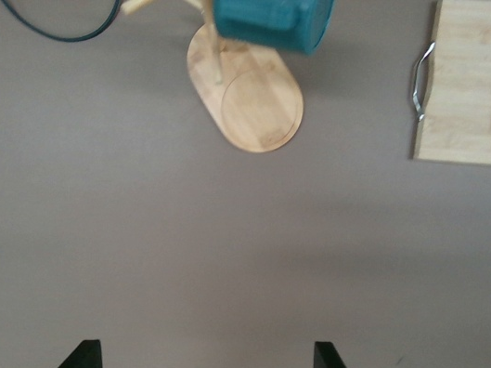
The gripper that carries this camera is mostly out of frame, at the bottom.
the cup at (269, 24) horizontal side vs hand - right
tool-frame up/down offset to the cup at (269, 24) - 23.4 cm up
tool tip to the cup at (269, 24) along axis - 18.9 cm
